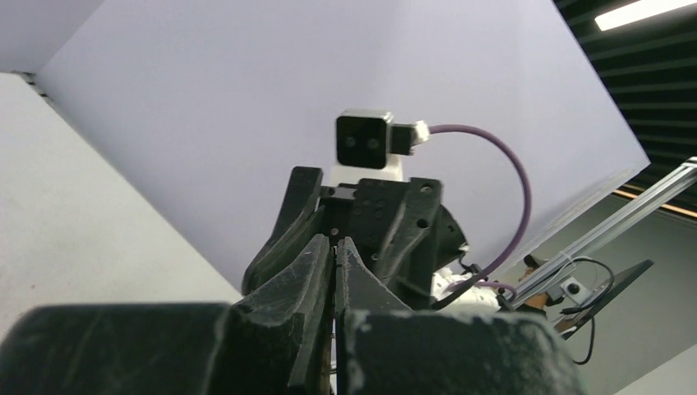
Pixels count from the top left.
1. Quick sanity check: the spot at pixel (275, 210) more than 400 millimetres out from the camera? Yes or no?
yes
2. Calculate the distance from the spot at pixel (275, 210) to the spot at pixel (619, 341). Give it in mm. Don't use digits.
two thousand seven hundred ninety-eight millimetres
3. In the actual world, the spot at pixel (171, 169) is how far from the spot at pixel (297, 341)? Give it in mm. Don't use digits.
eight hundred nine millimetres
